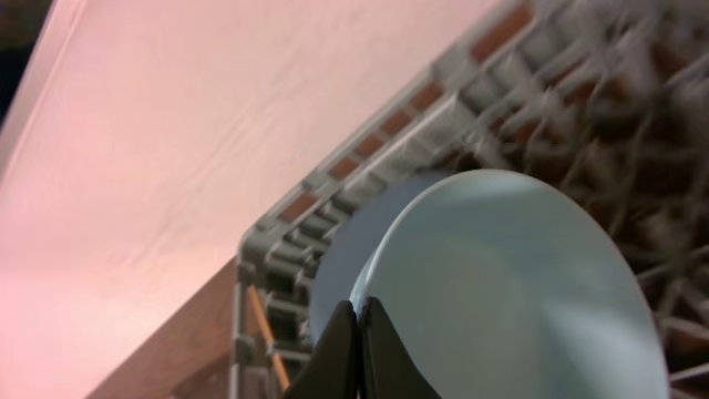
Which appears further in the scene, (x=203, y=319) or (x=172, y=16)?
(x=203, y=319)

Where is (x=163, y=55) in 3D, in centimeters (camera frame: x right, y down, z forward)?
(-21.6, -16.3, 41.1)

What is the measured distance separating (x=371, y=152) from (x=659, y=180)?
245 mm

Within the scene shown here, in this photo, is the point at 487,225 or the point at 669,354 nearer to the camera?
the point at 487,225

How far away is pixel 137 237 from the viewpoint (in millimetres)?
607

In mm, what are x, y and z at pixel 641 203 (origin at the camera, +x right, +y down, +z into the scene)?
(202, 4, 248)

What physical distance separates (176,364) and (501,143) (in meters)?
0.698

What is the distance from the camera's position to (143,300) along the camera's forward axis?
736 millimetres

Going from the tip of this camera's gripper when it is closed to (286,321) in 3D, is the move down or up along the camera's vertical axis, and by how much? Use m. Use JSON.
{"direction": "down", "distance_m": 0.115}

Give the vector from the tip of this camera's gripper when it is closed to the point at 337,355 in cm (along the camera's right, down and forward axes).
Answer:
(-0.2, -0.6, -3.0)

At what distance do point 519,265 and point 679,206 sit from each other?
175 millimetres

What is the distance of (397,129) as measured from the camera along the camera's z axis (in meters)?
0.377

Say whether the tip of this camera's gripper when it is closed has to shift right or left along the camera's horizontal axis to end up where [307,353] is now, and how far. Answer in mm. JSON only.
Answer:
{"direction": "left", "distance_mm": 52}

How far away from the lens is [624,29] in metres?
0.305

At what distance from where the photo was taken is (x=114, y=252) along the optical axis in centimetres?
62.1

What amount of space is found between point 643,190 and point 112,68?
0.528 meters

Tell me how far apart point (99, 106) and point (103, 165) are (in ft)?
0.312

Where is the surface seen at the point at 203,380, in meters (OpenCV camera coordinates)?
(-0.245, 0.302, 0.590)

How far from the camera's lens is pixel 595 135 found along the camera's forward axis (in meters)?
0.287

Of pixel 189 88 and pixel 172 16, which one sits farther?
pixel 189 88

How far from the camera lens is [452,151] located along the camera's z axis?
0.384 m

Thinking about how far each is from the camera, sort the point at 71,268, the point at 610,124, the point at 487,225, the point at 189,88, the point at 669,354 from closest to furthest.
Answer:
the point at 487,225 → the point at 669,354 → the point at 610,124 → the point at 189,88 → the point at 71,268

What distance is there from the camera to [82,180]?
50.9cm

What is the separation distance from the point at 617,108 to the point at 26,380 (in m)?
1.297

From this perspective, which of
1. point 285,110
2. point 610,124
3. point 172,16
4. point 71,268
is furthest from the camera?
point 71,268

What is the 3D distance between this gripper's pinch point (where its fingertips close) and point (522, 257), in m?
0.081

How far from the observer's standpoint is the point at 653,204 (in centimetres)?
24.3
